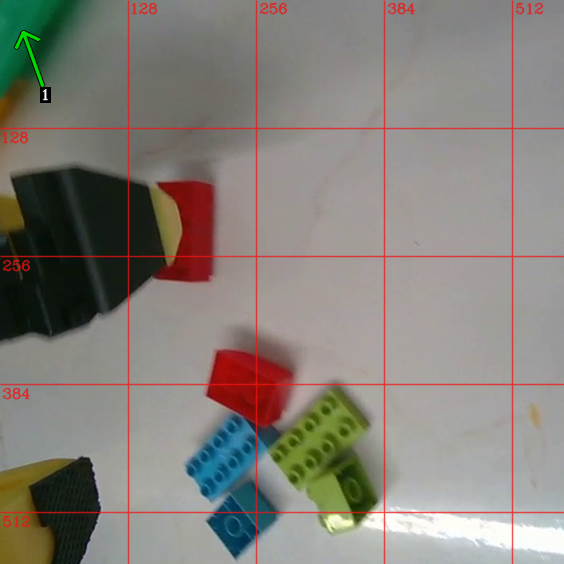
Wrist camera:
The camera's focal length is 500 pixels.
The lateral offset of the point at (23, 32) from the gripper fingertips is 22.7 centimeters left.
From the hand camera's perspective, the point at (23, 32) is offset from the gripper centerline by 8.8 centimeters up.
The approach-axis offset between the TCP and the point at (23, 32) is 33.5 centimeters.
